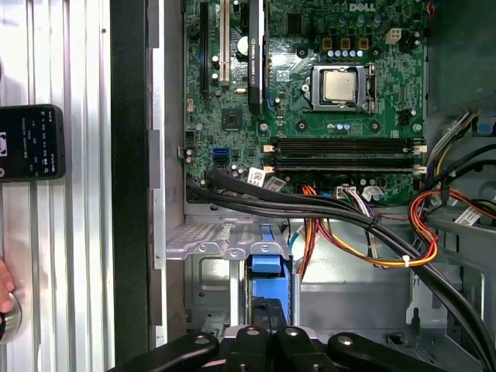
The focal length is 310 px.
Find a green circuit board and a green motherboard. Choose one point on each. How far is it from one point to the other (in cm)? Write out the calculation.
Green circuit board: at (336, 32), depth: about 30.9 cm
Green motherboard: at (331, 118), depth: about 31.2 cm
Offset across the image: about 8.7 cm
Depth offset = 31.2 - 30.9 = 0.3 cm
Total distance = sqrt(offset across the image^2 + depth offset^2) = sqrt(8.7^2 + 0.3^2) = 8.7 cm
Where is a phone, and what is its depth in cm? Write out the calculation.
Position in the image: (32, 129)
Opposite edges: (30, 105), (33, 180)
Apparent size = sqrt((33 - 30)^2 + (180 - 105)^2) = 75 px
True size: about 7.8 cm
Distance from the camera = focal length * true size / apparent size = 310 * 7.8 / 75 = 32.2 cm
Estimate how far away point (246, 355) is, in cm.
9.5
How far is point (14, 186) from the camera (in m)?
0.337
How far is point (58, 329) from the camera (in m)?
0.342
